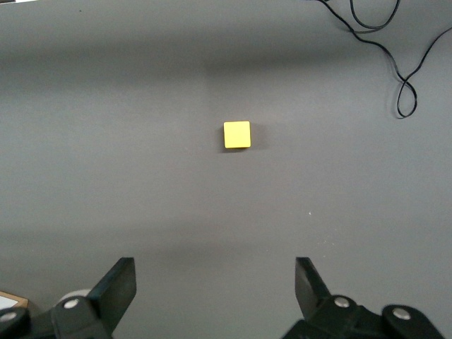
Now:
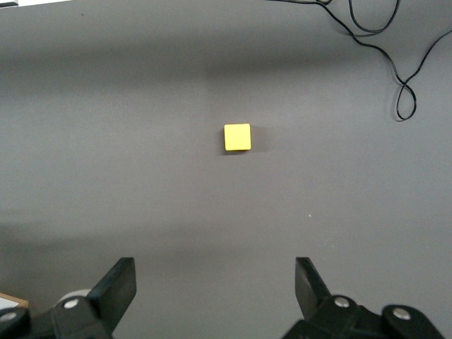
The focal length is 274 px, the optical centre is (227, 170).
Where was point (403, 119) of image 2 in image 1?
[404, 116]
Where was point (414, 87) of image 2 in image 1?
[415, 84]
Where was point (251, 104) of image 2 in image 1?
[251, 101]
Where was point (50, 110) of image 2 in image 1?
[48, 108]
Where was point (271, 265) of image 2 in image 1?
[271, 263]
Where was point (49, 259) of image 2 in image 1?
[48, 257]
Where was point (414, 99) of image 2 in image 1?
[415, 97]
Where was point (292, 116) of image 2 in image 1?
[291, 113]
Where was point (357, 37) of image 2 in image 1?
[358, 33]
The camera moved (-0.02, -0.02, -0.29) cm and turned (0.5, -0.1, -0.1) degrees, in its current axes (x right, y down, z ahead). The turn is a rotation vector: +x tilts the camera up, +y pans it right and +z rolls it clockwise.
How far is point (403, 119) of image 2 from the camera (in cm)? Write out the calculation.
Match in image 1: (404, 116)
Lens distortion: small
Corrected for the turn = (404, 116) rotated by (-0.5, 0.1, 0.1) degrees = (404, 119)
Parallax in x = 404 - 403 = 1 px, too small to triangulate
Estimated depth ≈ 56.0 cm
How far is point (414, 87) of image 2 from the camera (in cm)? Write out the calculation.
Match in image 1: (415, 84)
Lens distortion: small
Corrected for the turn = (415, 84) rotated by (-0.5, 0.1, 0.1) degrees = (415, 87)
Parallax in x = 415 - 414 = 1 px, too small to triangulate
Estimated depth ≈ 55.2 cm
